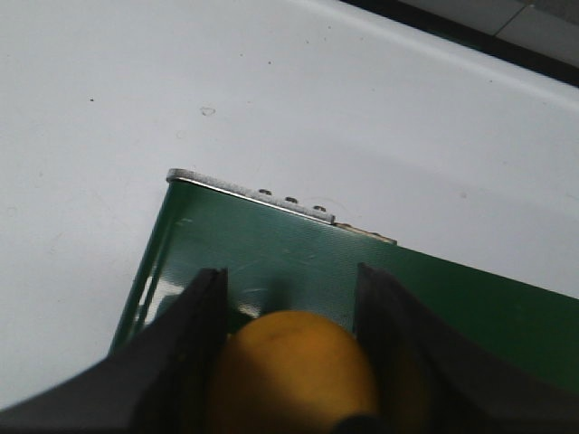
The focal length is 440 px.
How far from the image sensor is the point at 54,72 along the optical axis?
0.278 metres

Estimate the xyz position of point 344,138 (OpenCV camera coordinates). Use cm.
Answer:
(3.7, -3.9, 30.1)

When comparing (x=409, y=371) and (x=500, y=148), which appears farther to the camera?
(x=500, y=148)

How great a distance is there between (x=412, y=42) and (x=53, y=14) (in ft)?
0.809

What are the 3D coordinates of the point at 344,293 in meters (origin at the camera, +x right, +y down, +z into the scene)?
(0.025, 0.044, 0.203)

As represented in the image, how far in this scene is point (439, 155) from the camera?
12.18 inches

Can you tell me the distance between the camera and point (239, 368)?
0.333 ft

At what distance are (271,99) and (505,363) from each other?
247mm

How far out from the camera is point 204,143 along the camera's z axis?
0.929ft

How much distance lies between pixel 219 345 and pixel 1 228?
19.6 cm

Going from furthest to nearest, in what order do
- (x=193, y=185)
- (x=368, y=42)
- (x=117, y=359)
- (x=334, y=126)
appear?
(x=368, y=42) → (x=334, y=126) → (x=193, y=185) → (x=117, y=359)

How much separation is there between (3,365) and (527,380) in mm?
255

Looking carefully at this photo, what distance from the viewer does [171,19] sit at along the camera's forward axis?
0.302m

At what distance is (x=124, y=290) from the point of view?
0.253m

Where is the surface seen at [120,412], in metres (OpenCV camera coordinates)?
(-0.023, 0.029, 0.061)

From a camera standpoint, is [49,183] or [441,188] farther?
[441,188]

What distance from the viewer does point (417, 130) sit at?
312mm

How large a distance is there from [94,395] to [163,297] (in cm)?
12.8

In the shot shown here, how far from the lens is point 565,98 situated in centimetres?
34.2

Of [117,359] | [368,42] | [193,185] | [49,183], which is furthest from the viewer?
[368,42]

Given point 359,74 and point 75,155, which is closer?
point 75,155

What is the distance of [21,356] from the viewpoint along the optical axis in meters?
0.236

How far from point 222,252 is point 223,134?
111mm
